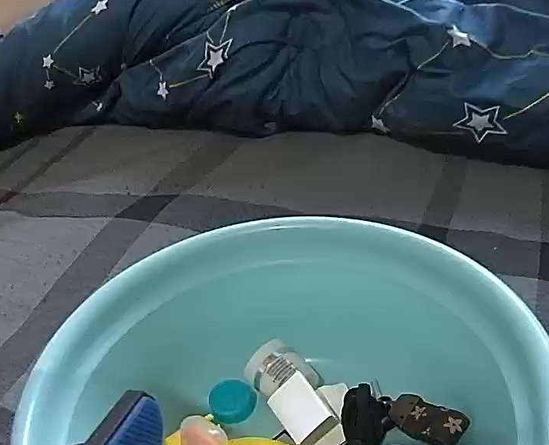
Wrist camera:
How much distance separates the camera from the spot at (x=501, y=35)? -> 46.1 centimetres
is the spot at (x=231, y=45) nearer to camera compared to the spot at (x=542, y=55)
Yes or no? -> no
The spot at (x=346, y=297) vs the spot at (x=23, y=393): is the first one farther from the camera? Yes or no? -> yes
What distance is the spot at (x=416, y=429) from the camera at? -> 24.5 centimetres
